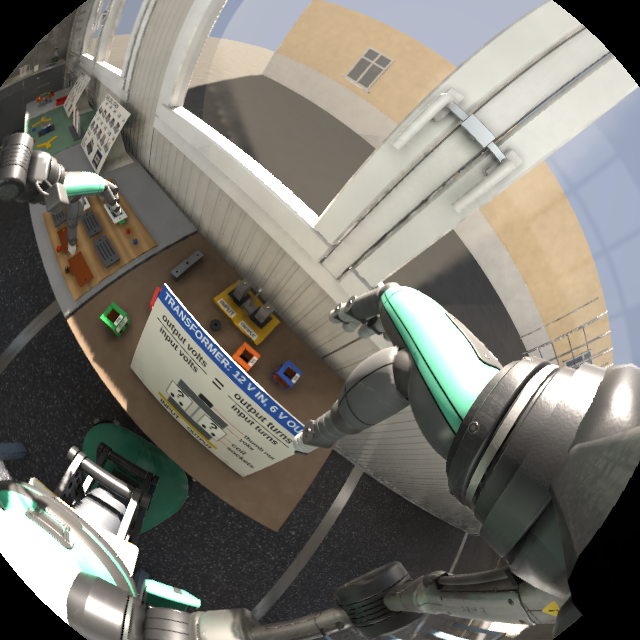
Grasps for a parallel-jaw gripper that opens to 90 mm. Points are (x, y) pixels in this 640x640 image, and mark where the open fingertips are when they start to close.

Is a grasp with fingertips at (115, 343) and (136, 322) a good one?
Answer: No

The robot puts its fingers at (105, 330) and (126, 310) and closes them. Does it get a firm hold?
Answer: Yes

